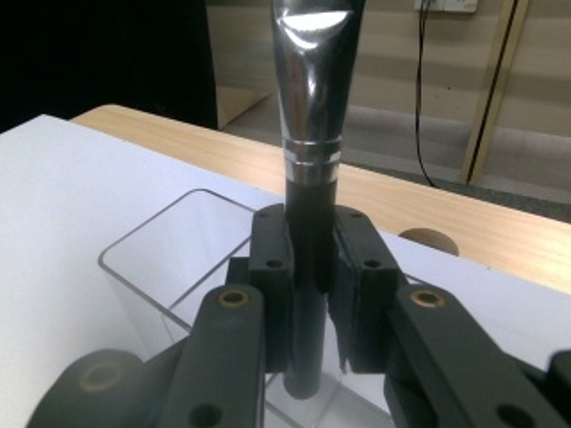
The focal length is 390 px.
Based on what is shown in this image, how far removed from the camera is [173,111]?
1232 mm

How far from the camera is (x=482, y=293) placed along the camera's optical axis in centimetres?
25.2

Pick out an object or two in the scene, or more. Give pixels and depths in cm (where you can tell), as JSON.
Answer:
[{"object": "clear compartmented organiser", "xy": [165, 243]}, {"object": "makeup brush", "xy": [309, 98], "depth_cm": 6.7}]

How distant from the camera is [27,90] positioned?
0.818 m

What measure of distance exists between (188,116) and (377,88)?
673 mm

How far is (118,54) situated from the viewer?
38.95 inches

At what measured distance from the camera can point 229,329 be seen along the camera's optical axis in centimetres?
6.0

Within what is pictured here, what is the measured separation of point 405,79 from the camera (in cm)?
132.5

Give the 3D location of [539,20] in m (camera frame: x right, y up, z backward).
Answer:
(0.689, 0.526, -1.067)

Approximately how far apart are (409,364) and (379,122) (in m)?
1.533

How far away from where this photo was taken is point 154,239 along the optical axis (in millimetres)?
176

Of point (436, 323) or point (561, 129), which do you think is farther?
point (561, 129)

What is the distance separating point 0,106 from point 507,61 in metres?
1.321

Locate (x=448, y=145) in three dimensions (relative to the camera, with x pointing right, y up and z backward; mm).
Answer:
(601, 254, -1448)

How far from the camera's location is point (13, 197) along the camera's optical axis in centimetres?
38.2

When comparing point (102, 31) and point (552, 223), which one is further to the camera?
point (102, 31)

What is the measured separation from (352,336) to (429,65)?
1.370 meters

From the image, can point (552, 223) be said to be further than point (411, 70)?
No
